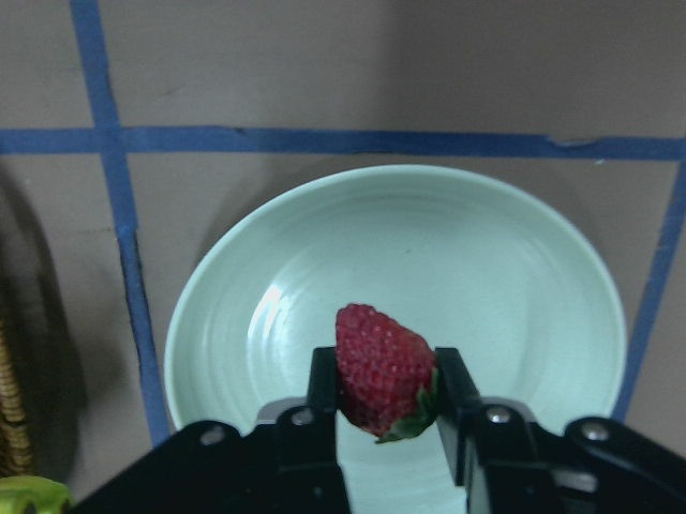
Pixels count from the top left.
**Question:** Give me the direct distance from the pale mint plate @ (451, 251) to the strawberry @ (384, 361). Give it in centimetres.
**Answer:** 8.9 centimetres

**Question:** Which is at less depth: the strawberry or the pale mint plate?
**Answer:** the strawberry

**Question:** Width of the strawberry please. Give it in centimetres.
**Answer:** 2.7 centimetres

